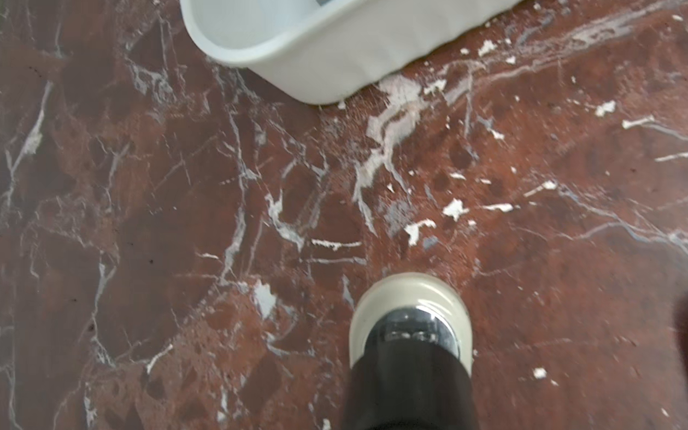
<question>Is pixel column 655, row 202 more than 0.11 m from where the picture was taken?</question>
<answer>Yes</answer>
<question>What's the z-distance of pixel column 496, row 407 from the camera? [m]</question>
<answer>0.152 m</answer>
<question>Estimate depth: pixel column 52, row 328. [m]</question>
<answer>0.326 m</answer>
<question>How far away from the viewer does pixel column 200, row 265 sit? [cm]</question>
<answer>26.2 cm</answer>
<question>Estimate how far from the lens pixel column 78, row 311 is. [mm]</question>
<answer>314 mm</answer>
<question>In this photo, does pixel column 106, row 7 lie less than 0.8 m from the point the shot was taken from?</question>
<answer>Yes</answer>
